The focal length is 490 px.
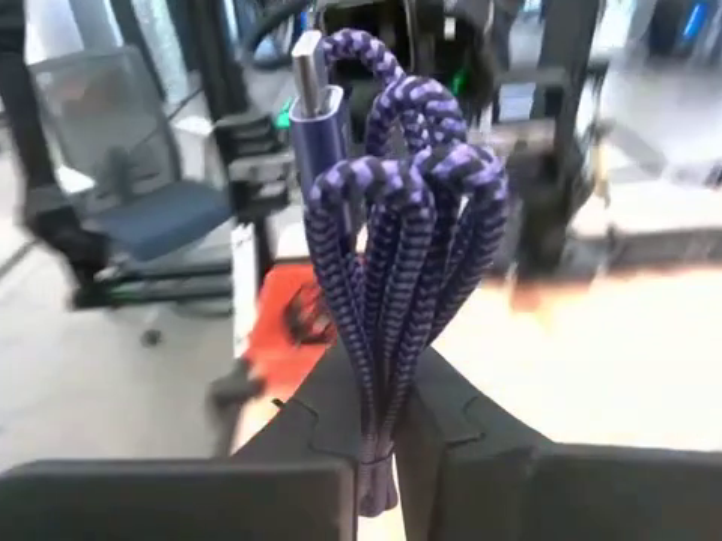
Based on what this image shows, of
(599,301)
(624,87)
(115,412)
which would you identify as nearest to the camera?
(599,301)

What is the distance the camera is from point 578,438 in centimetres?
44.1

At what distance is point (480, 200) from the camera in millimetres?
68

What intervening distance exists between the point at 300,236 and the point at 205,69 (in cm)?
33.8

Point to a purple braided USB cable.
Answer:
(400, 226)

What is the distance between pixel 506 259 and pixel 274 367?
0.33 m

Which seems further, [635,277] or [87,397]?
[87,397]

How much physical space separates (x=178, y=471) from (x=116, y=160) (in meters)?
2.17

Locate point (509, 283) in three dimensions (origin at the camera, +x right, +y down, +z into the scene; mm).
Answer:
(182, 16, 621)

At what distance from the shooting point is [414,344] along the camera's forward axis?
0.08 meters

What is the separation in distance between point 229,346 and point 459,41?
5.514 ft

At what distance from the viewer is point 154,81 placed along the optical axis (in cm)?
213.1

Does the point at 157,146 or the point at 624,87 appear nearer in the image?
the point at 157,146

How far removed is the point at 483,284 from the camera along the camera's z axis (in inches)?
25.22

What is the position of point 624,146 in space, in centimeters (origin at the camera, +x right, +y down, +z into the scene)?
(167.7, -79.2, 324.5)

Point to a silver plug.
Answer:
[318, 83]

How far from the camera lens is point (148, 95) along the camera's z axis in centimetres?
199.5

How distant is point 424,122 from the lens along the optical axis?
3.19 inches

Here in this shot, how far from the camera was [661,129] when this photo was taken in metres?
3.40
